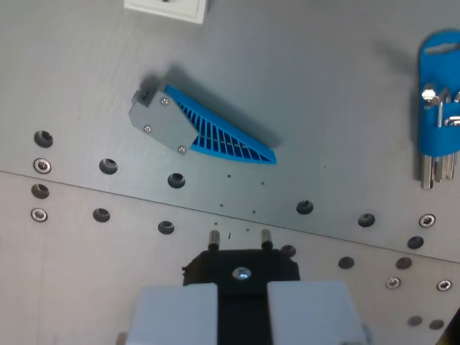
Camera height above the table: 0.403 m
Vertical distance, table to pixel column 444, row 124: 0.030 m
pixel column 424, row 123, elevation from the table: 0.019 m
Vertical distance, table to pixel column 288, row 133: 0.000 m
